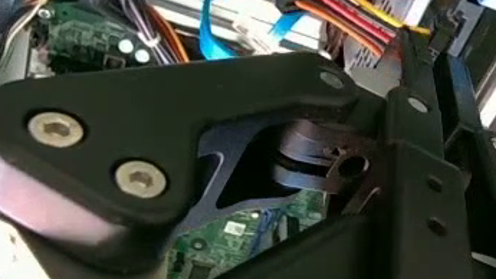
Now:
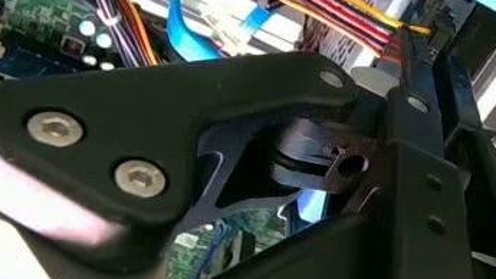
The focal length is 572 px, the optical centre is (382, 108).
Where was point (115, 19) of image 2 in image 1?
[156, 40]
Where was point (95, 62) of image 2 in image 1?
hidden
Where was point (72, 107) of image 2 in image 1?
on the gripper
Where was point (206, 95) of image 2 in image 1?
on the gripper
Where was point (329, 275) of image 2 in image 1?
on the gripper
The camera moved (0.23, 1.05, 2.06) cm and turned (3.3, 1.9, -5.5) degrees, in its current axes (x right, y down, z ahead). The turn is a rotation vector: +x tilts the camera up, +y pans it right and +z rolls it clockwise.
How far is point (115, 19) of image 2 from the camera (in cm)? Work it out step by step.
Match in image 1: (156, 40)
Lens distortion: small
Corrected for the turn = (156, 40) rotated by (-3.3, -1.9, 5.5) degrees = (141, 50)
Shift in y = 50 - 19 = 31 px
Pixels from centre = 50 - 108 = -58 px
Depth = (focal length * move down - pixels from centre * move ahead) / shift = (572 * 1.05 - (-58) * 2.06) / 31 = (600.6 - (-119.48)) / 31 = 720.08 / 31 = 23.2 cm
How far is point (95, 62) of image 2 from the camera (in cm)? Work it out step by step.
Match in image 1: hidden, so can't triangulate
Depth by eye ≈ 30.0 cm
